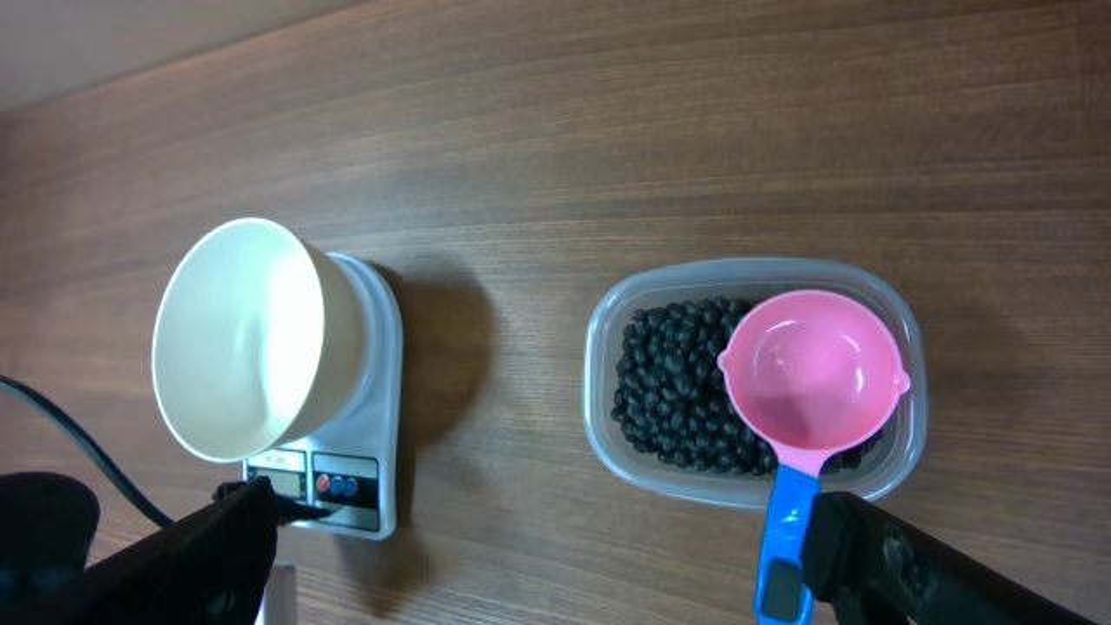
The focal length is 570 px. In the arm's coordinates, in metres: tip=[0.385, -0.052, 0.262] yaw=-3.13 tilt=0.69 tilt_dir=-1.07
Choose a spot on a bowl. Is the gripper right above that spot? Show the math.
Bowl: pixel (754, 278)
Going straight down, the gripper lands at: (701, 445)
Offset right in the picture: about 0.031 m
Offset up in the picture: about 0.085 m
Picture right, in the arm's axes = (cos(yaw), sin(yaw)) = (cos(-3.13), sin(-3.13)) = (-1.000, -0.012)
Picture up, in the arm's axes = (-sin(yaw), cos(yaw)) = (0.012, -1.000)
Move = offset right * picture right + offset up * picture up = 0.031 * (-1.000, -0.012) + 0.085 * (0.012, -1.000) = (-0.030, -0.085) m
Target = tip + move = (0.385, -0.052) + (-0.030, -0.085) = (0.355, -0.137) m
Length of the move = sqrt((-0.030)^2 + (-0.085)^2) = 0.090 m
Lined up (within 0.02 m)? 0.090 >= 0.02, so no
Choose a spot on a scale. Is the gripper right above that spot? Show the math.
Scale: pixel (330, 469)
Going straight down, the gripper lands at: (701, 445)
Offset right in the picture: about -0.284 m
Offset up in the picture: about -0.029 m
Picture right, in the arm's axes = (cos(yaw), sin(yaw)) = (cos(-3.13), sin(-3.13)) = (-1.000, -0.012)
Picture up, in the arm's axes = (-sin(yaw), cos(yaw)) = (0.012, -1.000)
Move = offset right * picture right + offset up * picture up = -0.284 * (-1.000, -0.012) + (-0.029) * (0.012, -1.000) = (0.284, 0.032) m
Target = tip + move = (0.385, -0.052) + (0.284, 0.032) = (0.669, -0.020) m
Length of the move = sqrt(0.284^2 + 0.032^2) = 0.286 m
Lined up (within 0.02 m)? 0.286 >= 0.02, so no
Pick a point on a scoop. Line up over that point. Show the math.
Scoop: pixel (808, 361)
Going straight down, the gripper lands at: (701, 445)
Offset right in the picture: about 0.053 m
Offset up in the picture: about 0.042 m
Picture right, in the arm's axes = (cos(yaw), sin(yaw)) = (cos(-3.13), sin(-3.13)) = (-1.000, -0.012)
Picture up, in the arm's axes = (-sin(yaw), cos(yaw)) = (0.012, -1.000)
Move = offset right * picture right + offset up * picture up = 0.053 * (-1.000, -0.012) + 0.042 * (0.012, -1.000) = (-0.052, -0.043) m
Target = tip + move = (0.385, -0.052) + (-0.052, -0.043) = (0.333, -0.095) m
Length of the move = sqrt((-0.052)^2 + (-0.043)^2) = 0.067 m
Lined up already (within 0.02 m)? 0.067 >= 0.02, so no
